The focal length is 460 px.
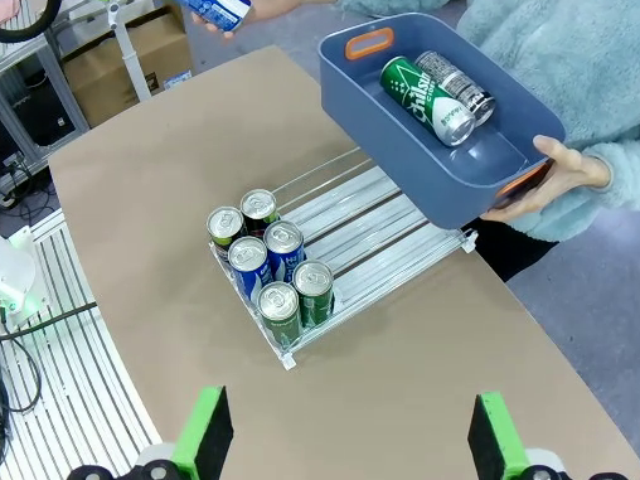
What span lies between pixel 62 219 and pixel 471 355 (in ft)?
3.050

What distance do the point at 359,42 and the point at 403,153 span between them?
179mm

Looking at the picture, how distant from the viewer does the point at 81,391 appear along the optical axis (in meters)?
0.761

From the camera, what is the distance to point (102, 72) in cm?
177.2

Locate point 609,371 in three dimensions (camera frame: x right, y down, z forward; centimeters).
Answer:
(117.2, 51.5, 151.8)

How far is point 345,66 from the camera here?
565 millimetres

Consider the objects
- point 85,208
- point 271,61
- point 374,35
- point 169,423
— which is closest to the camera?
point 374,35

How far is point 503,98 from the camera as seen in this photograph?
529mm

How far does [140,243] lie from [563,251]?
5.617ft

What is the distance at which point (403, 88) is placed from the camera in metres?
0.549

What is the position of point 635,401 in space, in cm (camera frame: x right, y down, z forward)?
(129.1, 64.0, 144.8)

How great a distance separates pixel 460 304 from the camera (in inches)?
27.54

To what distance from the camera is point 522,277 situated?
1.720m

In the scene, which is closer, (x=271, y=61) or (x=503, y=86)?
(x=503, y=86)

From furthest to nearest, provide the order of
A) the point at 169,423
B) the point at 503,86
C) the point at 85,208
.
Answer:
the point at 85,208 > the point at 169,423 > the point at 503,86

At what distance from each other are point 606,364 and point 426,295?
135.1 cm

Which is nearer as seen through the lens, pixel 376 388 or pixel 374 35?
pixel 374 35

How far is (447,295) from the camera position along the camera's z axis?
706mm

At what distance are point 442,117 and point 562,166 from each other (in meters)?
0.153

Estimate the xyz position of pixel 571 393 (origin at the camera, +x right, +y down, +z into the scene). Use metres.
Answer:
(0.404, 0.242, 0.620)

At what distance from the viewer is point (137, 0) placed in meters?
1.996

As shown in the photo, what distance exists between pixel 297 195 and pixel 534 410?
53.9 cm

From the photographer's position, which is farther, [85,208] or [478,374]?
[85,208]
